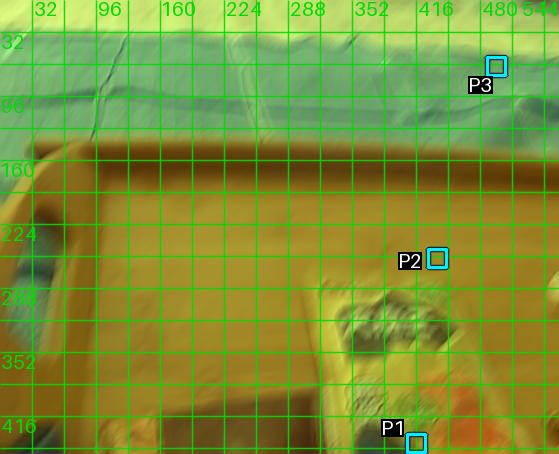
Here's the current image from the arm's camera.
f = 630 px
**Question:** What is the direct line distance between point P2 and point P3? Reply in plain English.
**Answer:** The Euclidean distance from point P2 to point P3 measures 432 mm.

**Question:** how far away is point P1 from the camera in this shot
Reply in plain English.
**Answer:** From where the picture was taken, point P1 is about 186 mm away.

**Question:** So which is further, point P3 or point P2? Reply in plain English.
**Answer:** In terms of distance to the camera, between point P3 and point P2 the larger belongs to point P3.

